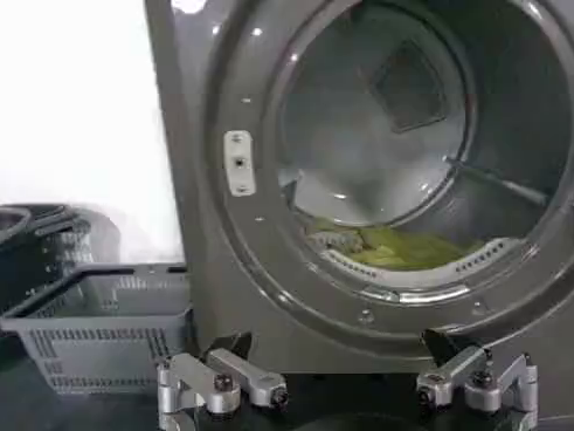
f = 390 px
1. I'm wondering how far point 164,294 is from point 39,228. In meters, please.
About 0.034 m apart.
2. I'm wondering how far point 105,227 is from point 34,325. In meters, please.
About 0.044 m apart.
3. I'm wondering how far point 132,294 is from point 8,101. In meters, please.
About 0.064 m apart.
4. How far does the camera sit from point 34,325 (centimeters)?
About 8.0 cm from the camera.
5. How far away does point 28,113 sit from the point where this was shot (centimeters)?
Around 11.3 cm.
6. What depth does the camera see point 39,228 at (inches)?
I'd estimate 3.9 in.
